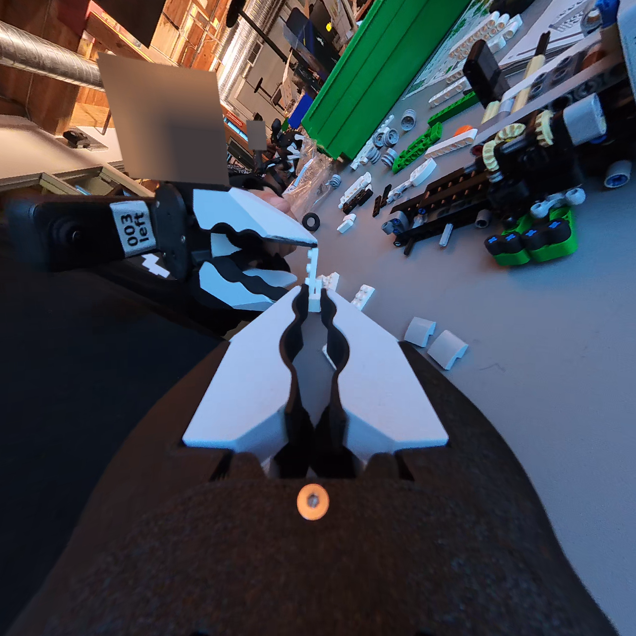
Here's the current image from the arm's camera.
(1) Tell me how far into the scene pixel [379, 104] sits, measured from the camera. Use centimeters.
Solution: That's 44.3 centimeters.
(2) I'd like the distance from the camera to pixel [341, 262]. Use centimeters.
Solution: Depth: 31.6 centimeters.
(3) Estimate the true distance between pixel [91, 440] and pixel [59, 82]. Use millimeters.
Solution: Best guess: 4566 millimeters.
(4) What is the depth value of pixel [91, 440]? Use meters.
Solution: Roughly 0.213 meters from the viewpoint.
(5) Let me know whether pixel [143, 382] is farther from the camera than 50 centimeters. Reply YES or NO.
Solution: NO.
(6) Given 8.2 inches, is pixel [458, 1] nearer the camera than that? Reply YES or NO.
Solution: NO.
